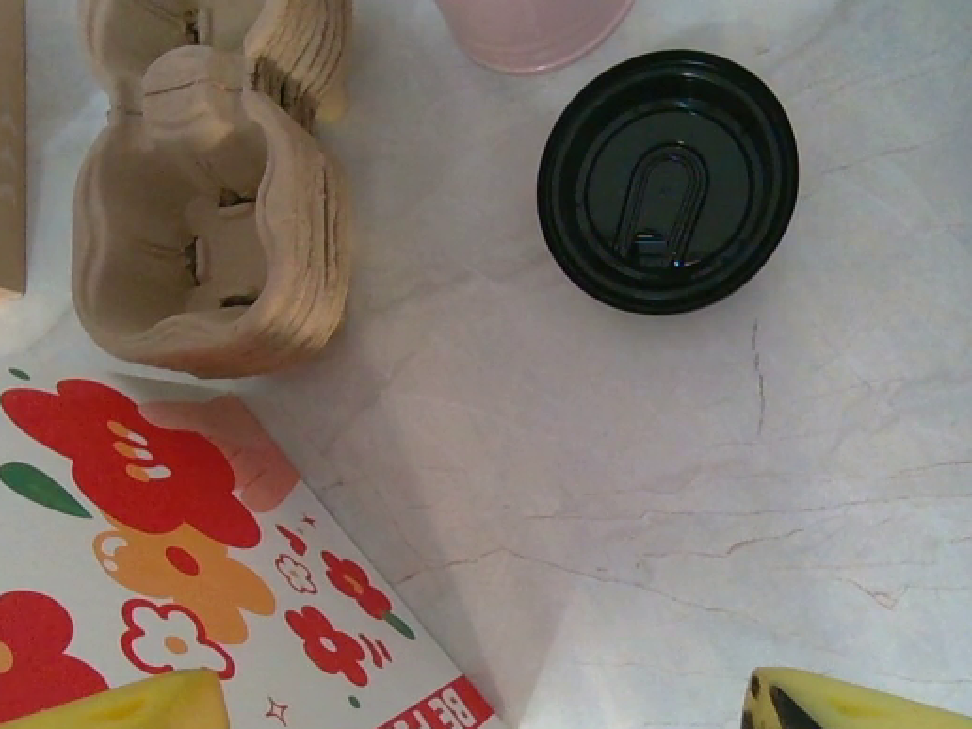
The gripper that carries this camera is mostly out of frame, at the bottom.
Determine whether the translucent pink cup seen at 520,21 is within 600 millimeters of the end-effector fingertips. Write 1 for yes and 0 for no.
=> 1
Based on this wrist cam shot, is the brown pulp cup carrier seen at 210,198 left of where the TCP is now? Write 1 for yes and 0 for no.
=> 1
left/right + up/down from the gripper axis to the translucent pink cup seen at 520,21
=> Right 17 millimeters, then up 88 millimeters
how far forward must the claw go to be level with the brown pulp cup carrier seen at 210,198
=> 268 millimeters
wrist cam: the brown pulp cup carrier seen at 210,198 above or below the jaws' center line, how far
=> Up 20 millimeters
